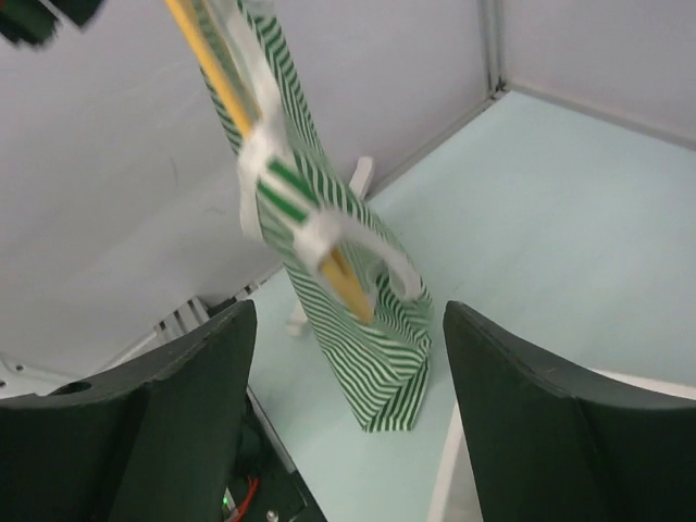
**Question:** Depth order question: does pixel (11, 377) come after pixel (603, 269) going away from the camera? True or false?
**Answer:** False.

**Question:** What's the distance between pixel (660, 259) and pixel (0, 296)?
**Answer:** Approximately 0.865 m.

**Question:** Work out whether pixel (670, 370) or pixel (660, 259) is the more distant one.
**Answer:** Farther: pixel (660, 259)

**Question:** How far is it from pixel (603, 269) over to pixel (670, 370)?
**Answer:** The distance is about 0.143 m.

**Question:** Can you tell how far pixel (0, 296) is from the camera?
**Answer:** Roughly 0.567 m.

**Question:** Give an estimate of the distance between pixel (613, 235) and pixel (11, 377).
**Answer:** It's about 0.697 m.

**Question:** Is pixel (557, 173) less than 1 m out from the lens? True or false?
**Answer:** True.

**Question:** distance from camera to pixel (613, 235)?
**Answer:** The camera is 0.570 m from pixel (613, 235).

